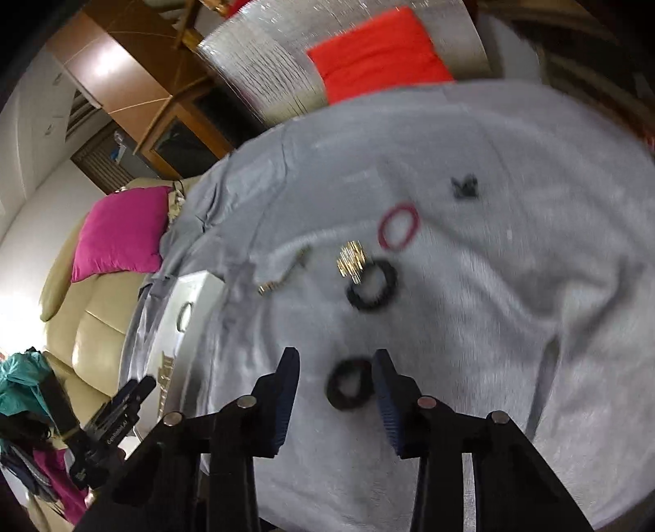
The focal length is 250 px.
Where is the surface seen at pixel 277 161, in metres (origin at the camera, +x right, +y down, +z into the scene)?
(-0.135, -0.317, 0.562)

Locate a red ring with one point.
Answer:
(399,227)

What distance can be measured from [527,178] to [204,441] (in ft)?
1.137

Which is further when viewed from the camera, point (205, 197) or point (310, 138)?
point (205, 197)

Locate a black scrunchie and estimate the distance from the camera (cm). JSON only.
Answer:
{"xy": [370, 286], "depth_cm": 24.5}

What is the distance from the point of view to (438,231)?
220mm

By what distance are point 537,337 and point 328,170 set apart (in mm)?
429

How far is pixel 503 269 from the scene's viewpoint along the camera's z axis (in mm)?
176

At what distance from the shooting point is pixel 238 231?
0.509 metres

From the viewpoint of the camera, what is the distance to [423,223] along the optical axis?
0.766ft

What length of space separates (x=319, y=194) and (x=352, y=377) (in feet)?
1.012

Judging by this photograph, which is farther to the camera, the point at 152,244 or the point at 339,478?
the point at 152,244

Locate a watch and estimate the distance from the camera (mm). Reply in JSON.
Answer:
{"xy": [284, 274], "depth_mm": 335}

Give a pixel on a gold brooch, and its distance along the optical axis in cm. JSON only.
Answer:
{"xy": [351, 260], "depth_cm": 27.0}

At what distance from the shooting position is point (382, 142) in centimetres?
39.5

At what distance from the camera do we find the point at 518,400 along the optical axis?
0.122m

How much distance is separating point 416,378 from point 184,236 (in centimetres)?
73.9

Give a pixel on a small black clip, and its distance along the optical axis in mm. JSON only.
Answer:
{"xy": [464, 188], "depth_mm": 229}

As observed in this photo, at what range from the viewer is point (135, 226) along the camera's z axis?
62.2cm

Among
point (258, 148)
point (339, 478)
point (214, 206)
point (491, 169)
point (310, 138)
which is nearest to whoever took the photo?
point (339, 478)

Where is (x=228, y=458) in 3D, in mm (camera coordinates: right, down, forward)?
(-28, 46, 52)

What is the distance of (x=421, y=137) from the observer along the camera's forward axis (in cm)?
34.1

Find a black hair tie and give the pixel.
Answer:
(348, 385)
